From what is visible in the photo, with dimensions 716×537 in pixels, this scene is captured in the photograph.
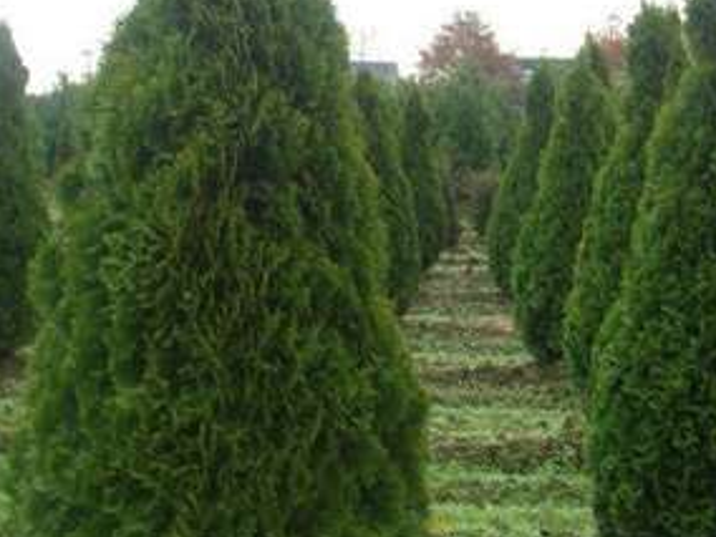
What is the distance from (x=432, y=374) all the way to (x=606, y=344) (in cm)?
928

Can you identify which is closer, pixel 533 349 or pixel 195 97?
pixel 195 97

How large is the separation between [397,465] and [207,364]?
0.79 m

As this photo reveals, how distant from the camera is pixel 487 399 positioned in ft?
61.0

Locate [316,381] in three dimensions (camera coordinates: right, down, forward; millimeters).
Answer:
(-138, 377, 5006)

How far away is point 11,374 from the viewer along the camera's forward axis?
19645 mm

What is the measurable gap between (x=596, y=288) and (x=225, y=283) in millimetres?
10837

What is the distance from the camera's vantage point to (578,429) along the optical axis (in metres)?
15.8

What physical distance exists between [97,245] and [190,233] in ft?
1.24

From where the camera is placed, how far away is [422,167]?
31.9 m

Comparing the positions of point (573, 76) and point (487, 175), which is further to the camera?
point (487, 175)

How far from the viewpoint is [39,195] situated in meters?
20.2

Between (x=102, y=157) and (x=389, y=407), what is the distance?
1307 millimetres

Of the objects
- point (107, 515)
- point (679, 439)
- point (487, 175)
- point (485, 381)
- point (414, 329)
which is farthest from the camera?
point (487, 175)

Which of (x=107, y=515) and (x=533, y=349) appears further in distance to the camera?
(x=533, y=349)

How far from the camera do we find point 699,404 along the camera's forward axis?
9985mm

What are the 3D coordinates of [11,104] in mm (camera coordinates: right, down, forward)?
(-4647, -2192, 20543)

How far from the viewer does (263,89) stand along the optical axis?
16.9 ft

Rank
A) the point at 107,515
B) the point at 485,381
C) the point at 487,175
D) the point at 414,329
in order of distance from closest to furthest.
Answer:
the point at 107,515 < the point at 485,381 < the point at 414,329 < the point at 487,175

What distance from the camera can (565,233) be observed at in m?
20.1

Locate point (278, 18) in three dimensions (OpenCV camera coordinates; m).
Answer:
(-0.27, -0.85, 5.22)

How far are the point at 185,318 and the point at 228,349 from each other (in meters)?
0.17

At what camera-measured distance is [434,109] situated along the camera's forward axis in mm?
46681
